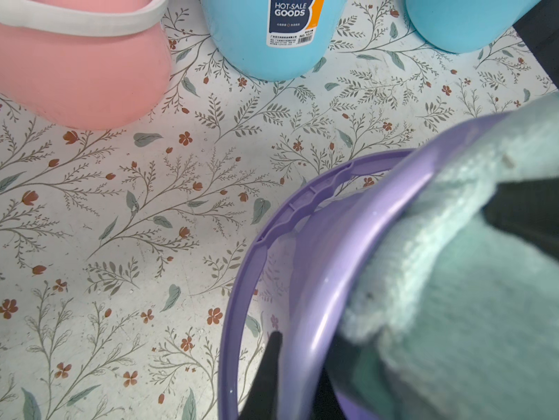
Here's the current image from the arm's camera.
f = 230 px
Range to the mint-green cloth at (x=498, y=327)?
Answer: Approx. 2.0 in.
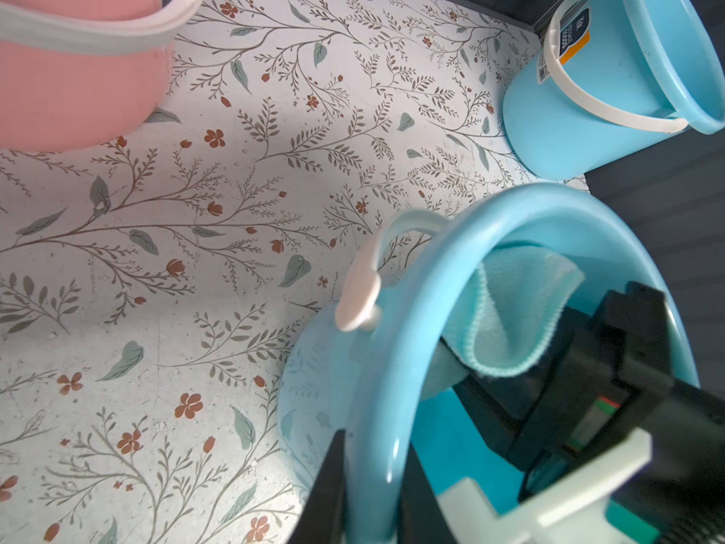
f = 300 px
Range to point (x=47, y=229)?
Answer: Approx. 7.9 in.
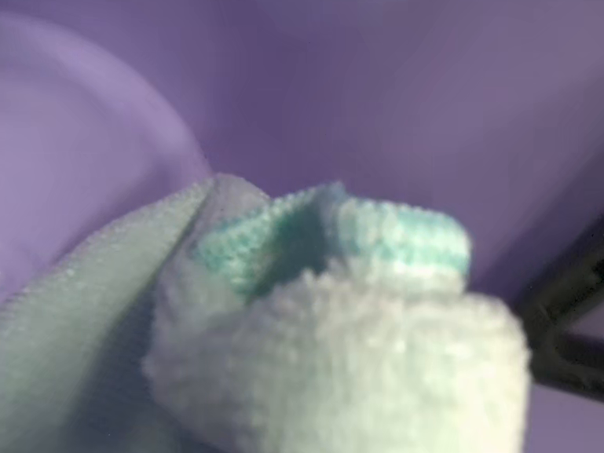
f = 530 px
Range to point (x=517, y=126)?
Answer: Approx. 3.5 in.
